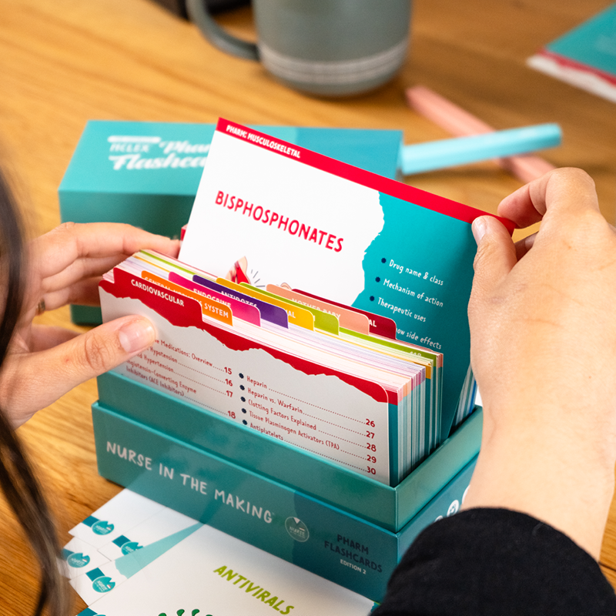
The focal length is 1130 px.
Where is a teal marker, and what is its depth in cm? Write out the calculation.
Position in the image: (480, 147)
Opposite edges: (403, 161), (561, 133)
Size in the image = √((561 - 403)² + (161 - 133)²) = 160 px
Real size ≈ 10.8 cm
Depth = focal length × real size / size in the image = 1130 × 10.8 / 160 = 76.3 cm
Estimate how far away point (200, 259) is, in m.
0.522
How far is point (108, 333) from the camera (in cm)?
48.9
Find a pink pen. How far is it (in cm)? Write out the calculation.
Position in the image: (469, 128)
Opposite edges: (407, 88), (541, 175)
Size in the image = √((541 - 407)² + (175 - 88)²) = 160 px
Real size ≈ 11.3 cm
Depth = focal length × real size / size in the image = 1130 × 11.3 / 160 = 79.8 cm
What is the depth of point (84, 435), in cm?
57.7
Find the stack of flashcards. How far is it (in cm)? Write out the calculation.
Position in the image: (310, 305)
Opposite edges: (141, 252), (473, 391)
Size in the image = √((473 - 141)² + (391 - 252)²) = 360 px
Real size ≈ 15.3 cm
Depth = focal length × real size / size in the image = 1130 × 15.3 / 360 = 48.0 cm
